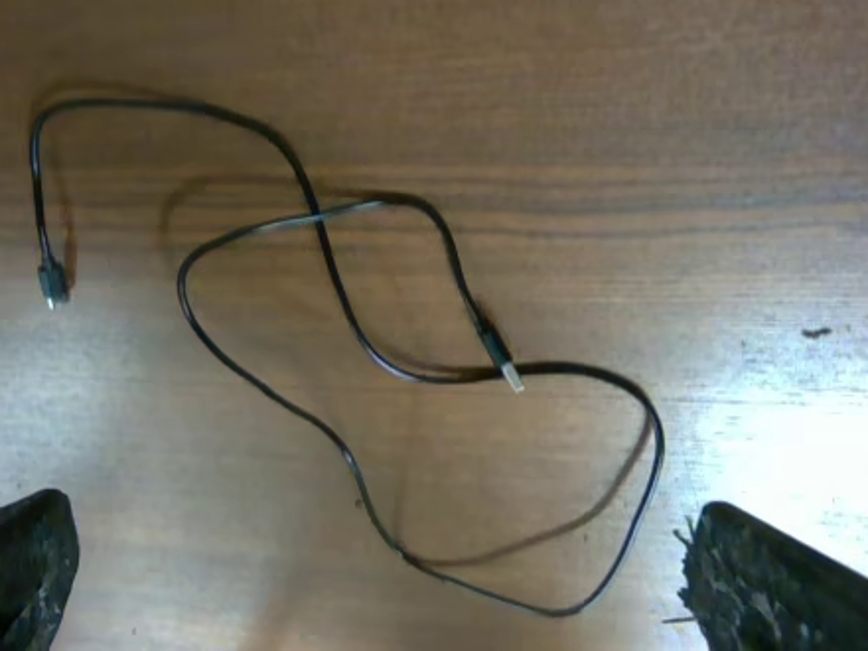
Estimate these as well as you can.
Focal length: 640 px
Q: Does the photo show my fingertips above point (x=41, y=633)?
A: Yes
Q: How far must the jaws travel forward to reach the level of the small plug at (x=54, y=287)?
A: 21.2 cm
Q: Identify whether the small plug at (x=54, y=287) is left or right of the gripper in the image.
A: Left
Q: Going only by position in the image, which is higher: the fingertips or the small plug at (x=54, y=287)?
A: The small plug at (x=54, y=287)
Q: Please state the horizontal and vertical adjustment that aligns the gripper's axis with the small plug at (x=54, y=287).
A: 16.5 cm to the left, 5.5 cm down
